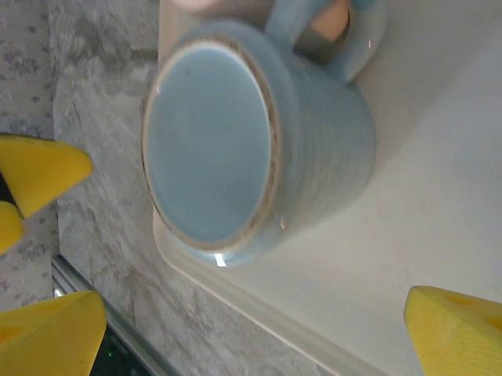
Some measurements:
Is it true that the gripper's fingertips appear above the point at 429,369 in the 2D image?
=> yes
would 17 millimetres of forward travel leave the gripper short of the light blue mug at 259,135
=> yes
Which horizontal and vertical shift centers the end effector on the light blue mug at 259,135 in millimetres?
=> right: 2, then up: 43
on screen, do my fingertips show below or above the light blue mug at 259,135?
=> below
